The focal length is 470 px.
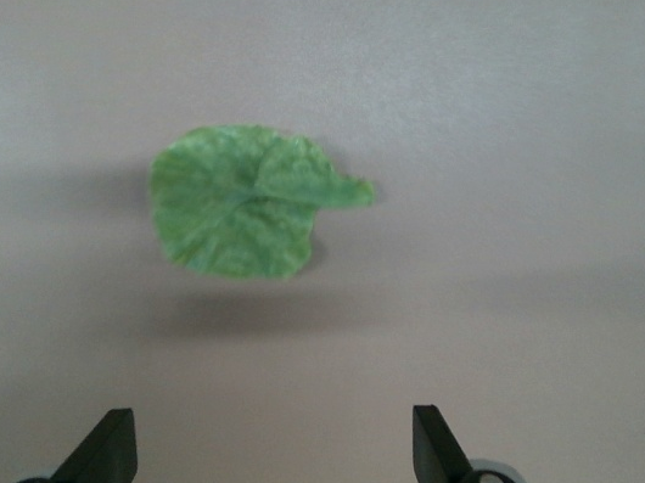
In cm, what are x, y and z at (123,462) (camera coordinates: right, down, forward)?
(-5.9, 6.6, 13.7)

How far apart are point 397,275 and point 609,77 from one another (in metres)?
0.190

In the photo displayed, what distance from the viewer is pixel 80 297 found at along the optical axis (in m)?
0.335

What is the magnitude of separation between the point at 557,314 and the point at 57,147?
1.220ft

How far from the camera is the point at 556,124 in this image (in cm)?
31.8

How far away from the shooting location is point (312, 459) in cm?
36.6

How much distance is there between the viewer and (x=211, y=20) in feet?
0.979

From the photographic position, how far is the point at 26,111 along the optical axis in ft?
1.006

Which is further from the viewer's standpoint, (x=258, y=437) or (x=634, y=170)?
(x=258, y=437)

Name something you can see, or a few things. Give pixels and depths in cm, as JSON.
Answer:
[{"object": "lettuce", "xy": [236, 208], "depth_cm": 32.3}]

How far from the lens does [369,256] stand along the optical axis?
1.096ft

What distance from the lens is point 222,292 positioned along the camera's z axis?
33.7cm

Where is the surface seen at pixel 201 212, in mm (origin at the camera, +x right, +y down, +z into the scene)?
(-84, -20, 323)

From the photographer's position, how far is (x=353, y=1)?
11.75 inches

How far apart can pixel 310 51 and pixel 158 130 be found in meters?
0.114

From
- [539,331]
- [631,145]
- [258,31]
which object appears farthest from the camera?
[539,331]

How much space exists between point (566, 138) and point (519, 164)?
0.116 ft

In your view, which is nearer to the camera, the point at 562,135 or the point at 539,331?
the point at 562,135
